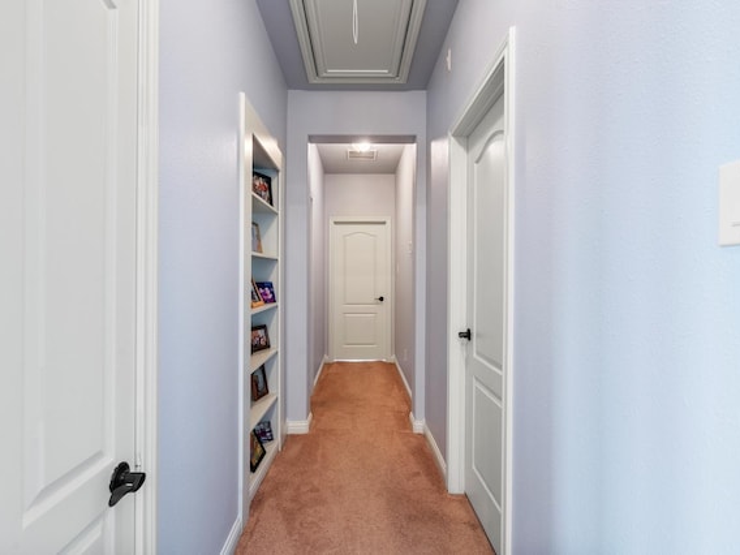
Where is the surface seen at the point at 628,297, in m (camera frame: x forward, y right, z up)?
(0.83, 0.51, -0.04)

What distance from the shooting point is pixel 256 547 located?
6.13ft

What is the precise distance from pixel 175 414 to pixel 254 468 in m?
1.38

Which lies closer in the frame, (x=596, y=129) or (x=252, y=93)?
(x=596, y=129)

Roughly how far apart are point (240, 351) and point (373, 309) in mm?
4180

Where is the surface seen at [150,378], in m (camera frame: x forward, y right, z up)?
(1.03, -0.56, -0.26)

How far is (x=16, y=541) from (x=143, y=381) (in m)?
0.41

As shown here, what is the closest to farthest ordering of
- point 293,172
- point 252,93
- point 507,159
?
point 507,159
point 252,93
point 293,172

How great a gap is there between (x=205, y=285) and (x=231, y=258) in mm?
348

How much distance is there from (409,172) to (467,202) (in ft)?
7.35

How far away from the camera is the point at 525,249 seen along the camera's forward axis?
1334 mm

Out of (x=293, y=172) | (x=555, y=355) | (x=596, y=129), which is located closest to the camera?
(x=596, y=129)

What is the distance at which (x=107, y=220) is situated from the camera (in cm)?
86

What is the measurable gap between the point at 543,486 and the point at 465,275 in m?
1.25

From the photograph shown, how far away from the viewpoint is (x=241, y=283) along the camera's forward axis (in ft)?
6.45

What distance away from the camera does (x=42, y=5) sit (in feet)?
2.22

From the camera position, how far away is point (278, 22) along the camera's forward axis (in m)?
2.32

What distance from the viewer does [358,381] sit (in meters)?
4.88

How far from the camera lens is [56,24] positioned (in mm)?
708

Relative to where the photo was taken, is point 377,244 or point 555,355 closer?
point 555,355

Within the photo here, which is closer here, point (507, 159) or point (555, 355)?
point (555, 355)

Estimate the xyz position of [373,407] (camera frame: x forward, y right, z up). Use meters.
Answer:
(3.87, 0.03, -1.22)

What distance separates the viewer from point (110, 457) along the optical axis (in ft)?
2.90
